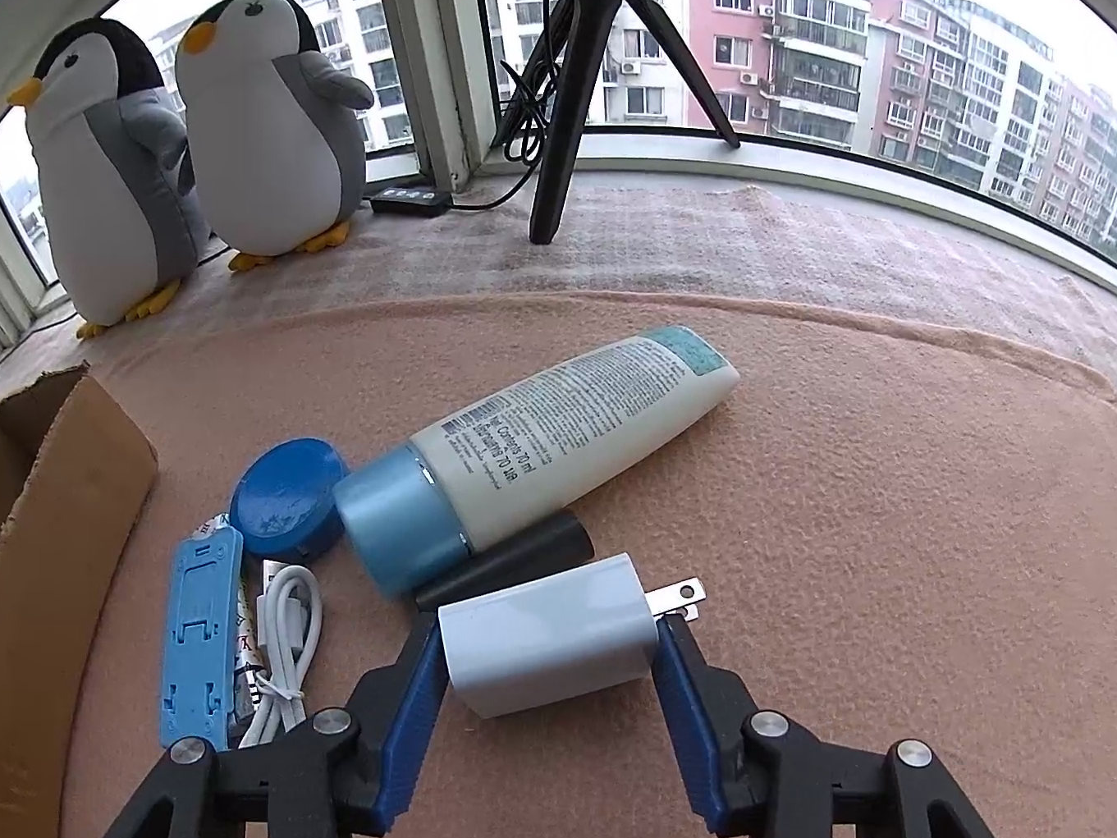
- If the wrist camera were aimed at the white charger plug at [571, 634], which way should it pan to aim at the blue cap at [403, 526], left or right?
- left
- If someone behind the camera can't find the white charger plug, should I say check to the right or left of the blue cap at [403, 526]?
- right
